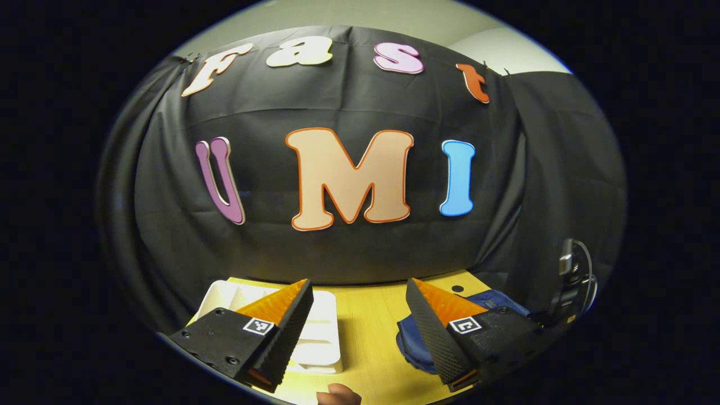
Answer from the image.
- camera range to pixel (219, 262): 465 mm
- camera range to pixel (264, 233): 424 mm
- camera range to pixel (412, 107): 346 mm
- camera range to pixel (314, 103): 319 mm
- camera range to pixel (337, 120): 339 mm
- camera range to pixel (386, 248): 455 mm
